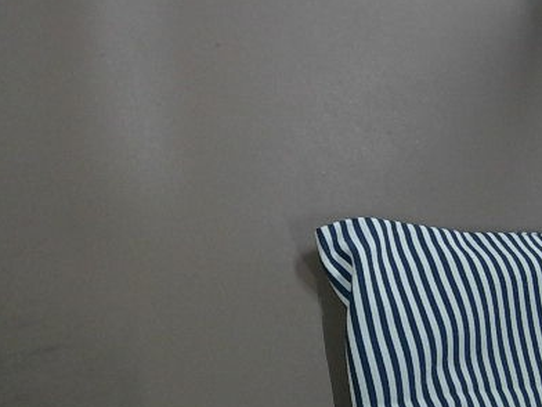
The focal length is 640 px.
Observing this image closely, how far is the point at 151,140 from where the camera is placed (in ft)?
1.039

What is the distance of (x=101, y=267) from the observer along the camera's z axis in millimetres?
282

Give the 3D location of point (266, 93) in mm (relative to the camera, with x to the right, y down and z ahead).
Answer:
(-3, -59, 347)

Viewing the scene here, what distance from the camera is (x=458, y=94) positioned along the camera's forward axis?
1.240 feet

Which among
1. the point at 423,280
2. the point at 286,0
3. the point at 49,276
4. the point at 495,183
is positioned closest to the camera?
the point at 49,276

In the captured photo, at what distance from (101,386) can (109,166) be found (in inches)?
4.03

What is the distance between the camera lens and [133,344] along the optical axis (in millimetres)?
270

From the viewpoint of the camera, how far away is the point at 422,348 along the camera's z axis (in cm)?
28.9

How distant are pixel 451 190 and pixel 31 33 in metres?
0.233

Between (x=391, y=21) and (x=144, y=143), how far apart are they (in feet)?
0.580

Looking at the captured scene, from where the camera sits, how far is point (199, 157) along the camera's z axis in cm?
31.9

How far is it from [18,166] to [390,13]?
0.237m

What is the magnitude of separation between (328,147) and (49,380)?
176 millimetres

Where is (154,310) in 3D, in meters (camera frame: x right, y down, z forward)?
(-0.050, 0.046, 0.278)

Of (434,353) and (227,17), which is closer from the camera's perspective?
(434,353)

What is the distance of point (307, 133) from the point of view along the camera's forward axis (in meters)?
0.341

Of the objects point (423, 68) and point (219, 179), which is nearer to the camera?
point (219, 179)

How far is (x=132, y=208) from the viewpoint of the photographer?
298mm

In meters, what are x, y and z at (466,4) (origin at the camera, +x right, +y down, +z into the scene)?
(0.127, -0.129, 0.417)

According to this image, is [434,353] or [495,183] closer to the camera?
[434,353]

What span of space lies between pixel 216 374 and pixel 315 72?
17.8cm

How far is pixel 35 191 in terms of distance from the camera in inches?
11.45

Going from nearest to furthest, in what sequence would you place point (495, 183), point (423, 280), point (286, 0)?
point (423, 280) → point (495, 183) → point (286, 0)
